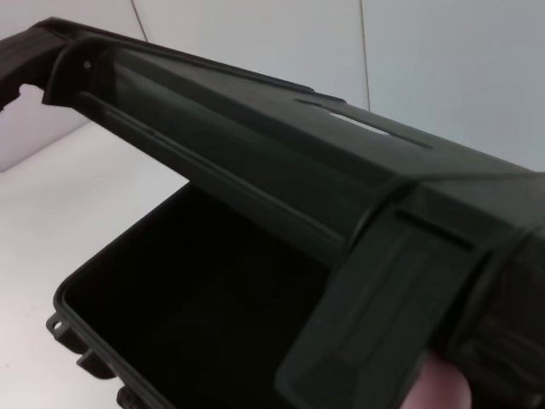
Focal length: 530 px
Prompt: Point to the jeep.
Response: not found

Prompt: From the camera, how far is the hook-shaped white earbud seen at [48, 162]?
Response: can't see any hook-shaped white earbud

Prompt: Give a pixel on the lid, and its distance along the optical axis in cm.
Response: [282, 163], 13.9 cm

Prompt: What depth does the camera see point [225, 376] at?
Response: 34.4 cm

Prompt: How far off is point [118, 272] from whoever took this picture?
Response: 34.0 cm

